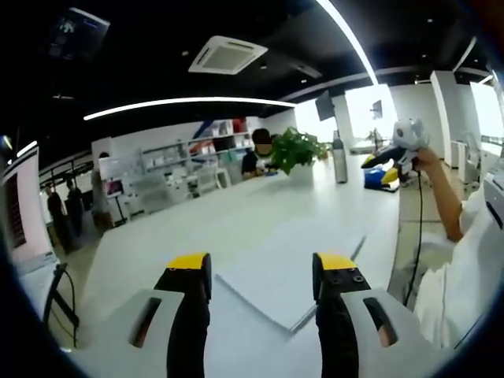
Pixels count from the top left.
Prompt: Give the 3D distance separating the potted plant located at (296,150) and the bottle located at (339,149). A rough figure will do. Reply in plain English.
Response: The potted plant located at (296,150) and the bottle located at (339,149) sit about 231mm from each other.

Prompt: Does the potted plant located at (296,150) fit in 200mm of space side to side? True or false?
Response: false

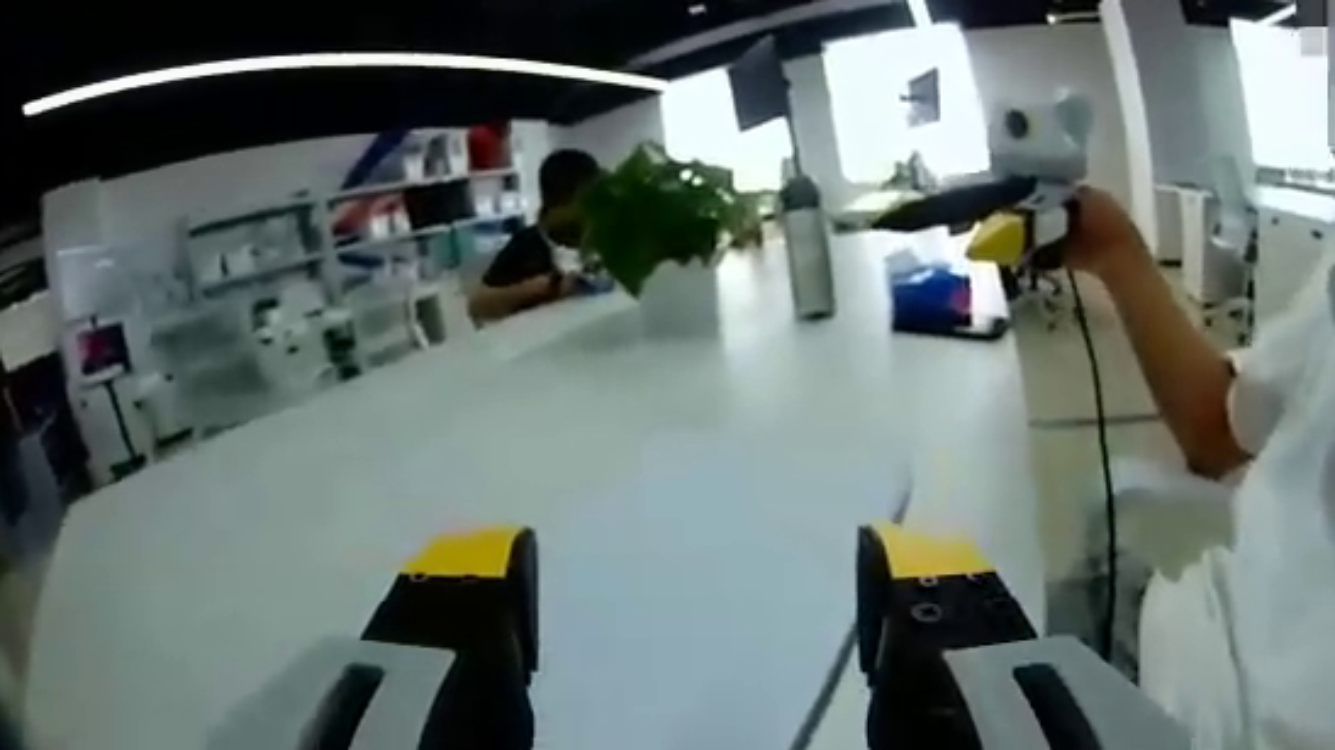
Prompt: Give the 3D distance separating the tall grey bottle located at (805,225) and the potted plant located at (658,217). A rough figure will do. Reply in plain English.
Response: The tall grey bottle located at (805,225) and the potted plant located at (658,217) sit about 239mm from each other.

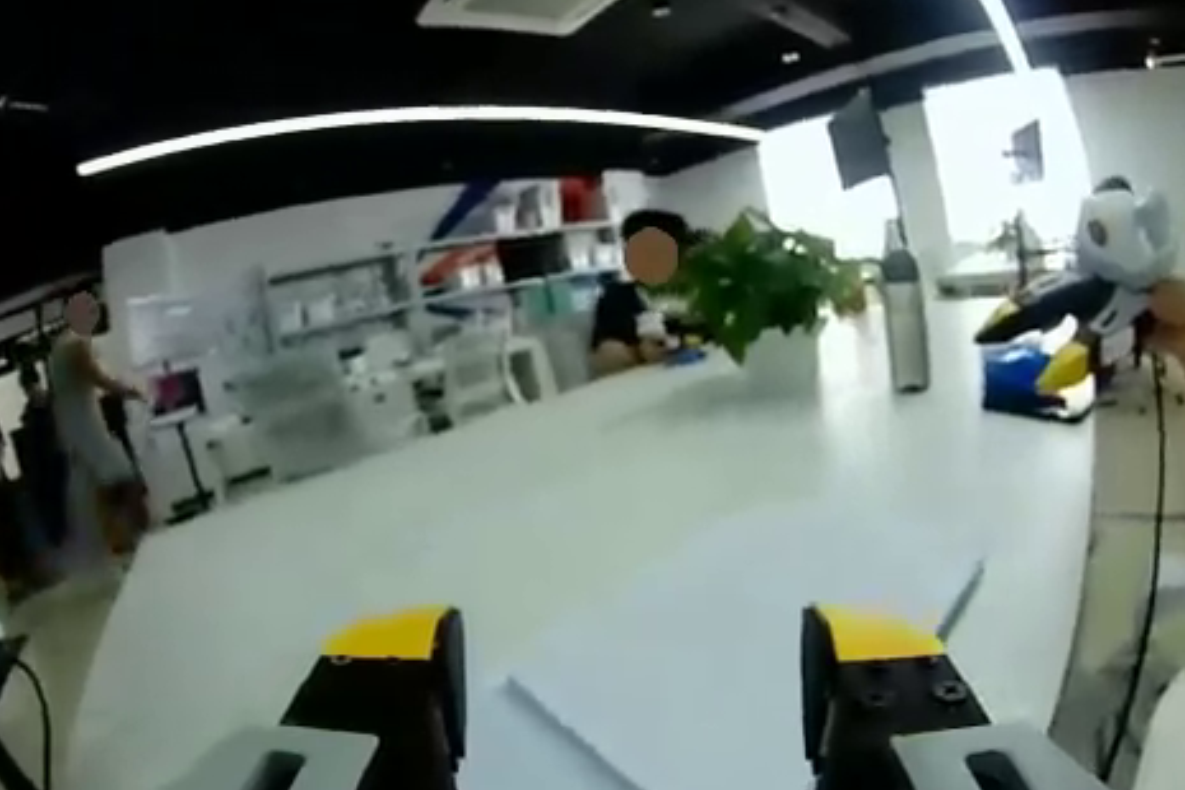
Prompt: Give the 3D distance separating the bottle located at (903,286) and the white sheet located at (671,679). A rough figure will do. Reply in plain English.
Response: The bottle located at (903,286) and the white sheet located at (671,679) sit about 726mm from each other.

